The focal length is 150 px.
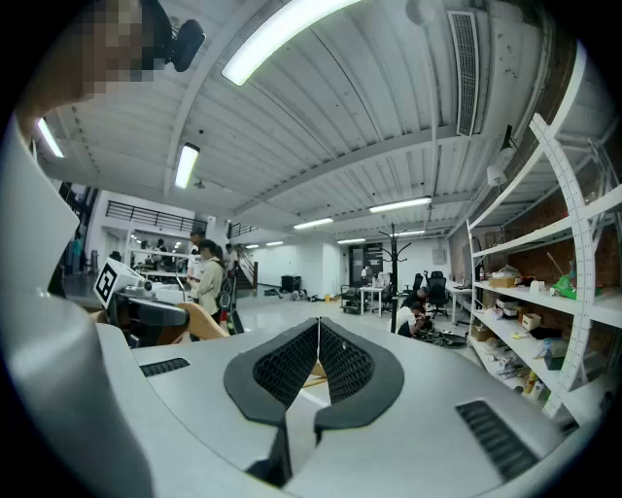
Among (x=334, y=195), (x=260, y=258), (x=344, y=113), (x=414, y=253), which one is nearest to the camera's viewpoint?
(x=344, y=113)

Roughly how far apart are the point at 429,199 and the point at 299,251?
15.489 ft

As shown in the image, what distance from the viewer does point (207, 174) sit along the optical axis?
223.9 centimetres

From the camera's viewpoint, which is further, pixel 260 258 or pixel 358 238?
pixel 260 258

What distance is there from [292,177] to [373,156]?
4.915 ft

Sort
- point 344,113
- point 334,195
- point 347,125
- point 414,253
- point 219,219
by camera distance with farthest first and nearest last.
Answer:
point 414,253, point 219,219, point 334,195, point 347,125, point 344,113

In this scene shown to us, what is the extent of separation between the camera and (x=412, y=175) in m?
2.181

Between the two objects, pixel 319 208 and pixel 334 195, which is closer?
pixel 334 195

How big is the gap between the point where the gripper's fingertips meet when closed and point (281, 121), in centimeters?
202.9

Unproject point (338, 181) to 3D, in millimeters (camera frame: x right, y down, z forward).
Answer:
(416, -1275, 2616)

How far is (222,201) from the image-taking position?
134.09 inches

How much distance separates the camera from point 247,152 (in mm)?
1830

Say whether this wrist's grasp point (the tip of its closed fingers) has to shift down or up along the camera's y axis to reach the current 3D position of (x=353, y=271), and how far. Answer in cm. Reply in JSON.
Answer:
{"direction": "down", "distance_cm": 87.9}

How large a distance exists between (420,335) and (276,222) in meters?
5.013

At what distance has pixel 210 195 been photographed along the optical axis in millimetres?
3067

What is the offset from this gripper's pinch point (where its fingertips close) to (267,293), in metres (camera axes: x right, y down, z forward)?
(-1.845, 1.639, 5.139)

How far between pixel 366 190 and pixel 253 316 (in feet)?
13.178

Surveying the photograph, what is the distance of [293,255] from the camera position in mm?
5976

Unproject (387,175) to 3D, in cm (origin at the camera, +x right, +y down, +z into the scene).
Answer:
(126.0, -130.5, 231.0)

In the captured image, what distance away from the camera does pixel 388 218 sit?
442.0 cm

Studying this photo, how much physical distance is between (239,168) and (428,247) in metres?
6.628

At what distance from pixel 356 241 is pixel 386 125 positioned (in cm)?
455.4

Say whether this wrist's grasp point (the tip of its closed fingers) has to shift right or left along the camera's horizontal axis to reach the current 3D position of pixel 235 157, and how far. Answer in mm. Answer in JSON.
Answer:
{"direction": "left", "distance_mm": 1261}

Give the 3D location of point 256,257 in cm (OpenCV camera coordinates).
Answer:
(-285.2, 41.1, 657.1)

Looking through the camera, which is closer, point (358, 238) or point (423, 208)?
point (423, 208)

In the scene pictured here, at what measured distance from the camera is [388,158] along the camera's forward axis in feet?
6.139

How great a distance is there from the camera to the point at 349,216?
4.068 m
